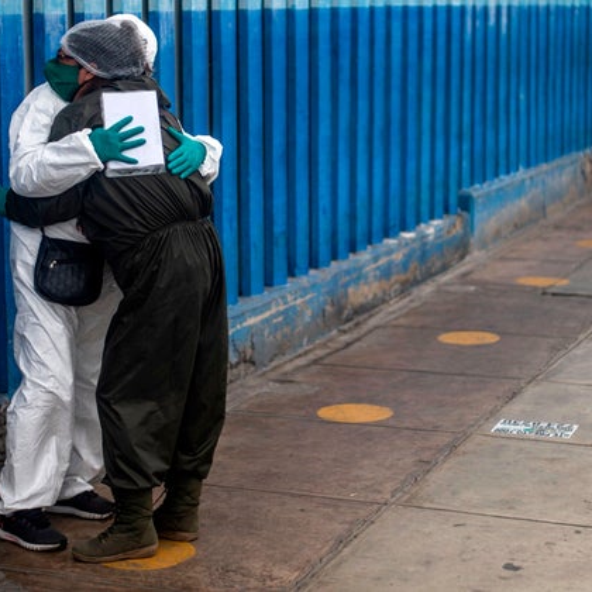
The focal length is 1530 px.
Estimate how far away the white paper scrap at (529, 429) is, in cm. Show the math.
Edge pixels: (493, 426), (575, 432)
Physical span ~ 36.5 cm
Span in the image = sqrt((575 - 493)**2 + (432 - 426)**2) = 82 px
Distance = focal length * physical span / span in the image = 1530 * 36.5 / 82 = 681.0 cm
